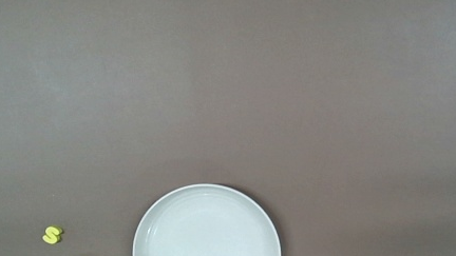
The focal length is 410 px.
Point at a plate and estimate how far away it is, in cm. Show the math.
Pixel: (206, 245)
Edges: (133, 254), (280, 254)
Size in the image = 280 − 133 = 147 px
True size ≈ 19.7 cm
Depth = focal length × true size / size in the image = 410 × 19.7 / 147 = 54.9 cm
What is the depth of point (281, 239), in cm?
56.1
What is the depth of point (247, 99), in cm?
53.5
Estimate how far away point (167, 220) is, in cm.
55.5
